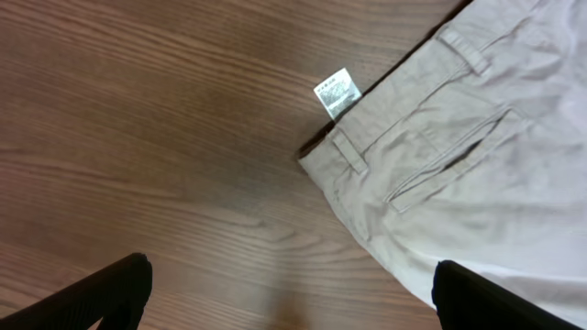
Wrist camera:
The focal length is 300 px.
Operator: Assuming grippers parked at each side edge of the image and the closer one picks things up, will the right gripper pick up the shorts near (447, 166)? Return JSON.
Robot: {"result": "yes"}
Operator: Suppose a robot must pull the shorts near (447, 166), not push it, so it ends up further off-centre in the image. Which side of the shorts near (447, 166) should the gripper hold, right or left? Return JSON.
Robot: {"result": "right"}
